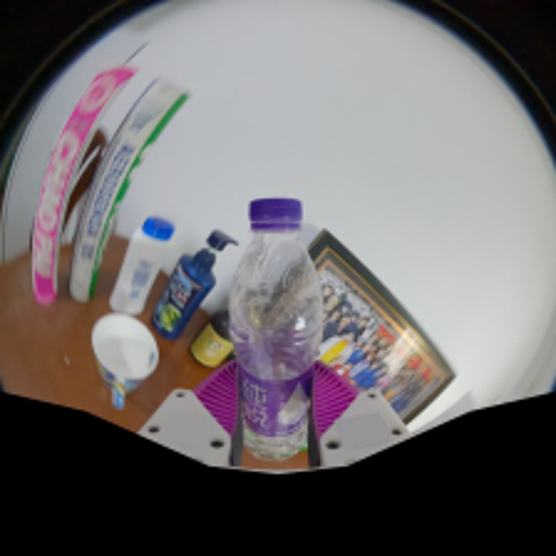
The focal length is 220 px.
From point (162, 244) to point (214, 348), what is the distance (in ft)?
0.665

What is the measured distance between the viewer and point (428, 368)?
449 mm

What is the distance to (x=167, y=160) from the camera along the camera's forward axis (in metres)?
0.442

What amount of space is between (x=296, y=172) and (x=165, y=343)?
0.444m

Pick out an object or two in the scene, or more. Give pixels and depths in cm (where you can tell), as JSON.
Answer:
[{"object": "yellow label", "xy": [212, 346], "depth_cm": 36.5}, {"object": "clear water bottle", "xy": [276, 318]}, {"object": "white cup", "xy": [122, 351], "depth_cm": 21.9}, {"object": "blue cap", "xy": [157, 229], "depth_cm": 28.8}]

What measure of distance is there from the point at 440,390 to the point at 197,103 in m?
1.072

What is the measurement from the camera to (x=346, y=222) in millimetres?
442

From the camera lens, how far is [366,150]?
0.392 meters

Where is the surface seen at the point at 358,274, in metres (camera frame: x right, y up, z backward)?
(0.157, 0.005, -0.411)

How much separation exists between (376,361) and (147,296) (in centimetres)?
54.9

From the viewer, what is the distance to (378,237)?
17.38 inches

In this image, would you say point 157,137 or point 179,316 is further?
point 179,316

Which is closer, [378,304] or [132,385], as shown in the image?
[132,385]

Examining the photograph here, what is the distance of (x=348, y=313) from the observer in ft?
1.434

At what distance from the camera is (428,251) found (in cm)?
43.3

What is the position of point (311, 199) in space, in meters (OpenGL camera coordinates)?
(0.068, 0.164, -0.438)

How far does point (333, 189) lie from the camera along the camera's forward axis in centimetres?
42.7
